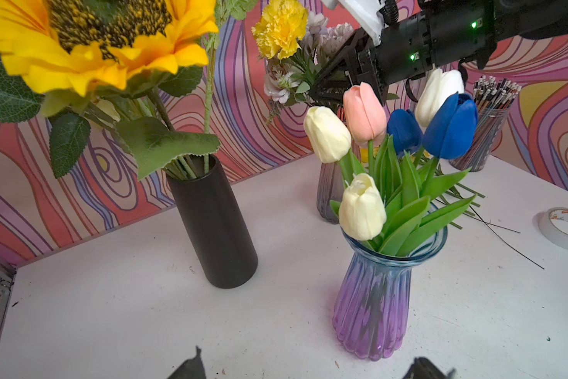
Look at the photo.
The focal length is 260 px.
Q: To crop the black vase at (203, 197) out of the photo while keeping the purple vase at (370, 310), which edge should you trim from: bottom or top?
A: Top
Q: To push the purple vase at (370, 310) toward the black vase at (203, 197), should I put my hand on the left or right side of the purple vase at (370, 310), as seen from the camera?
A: Right
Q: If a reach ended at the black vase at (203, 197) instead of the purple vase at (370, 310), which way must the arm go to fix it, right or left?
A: Right
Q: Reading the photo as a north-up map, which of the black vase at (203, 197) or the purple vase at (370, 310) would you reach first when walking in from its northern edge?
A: The black vase
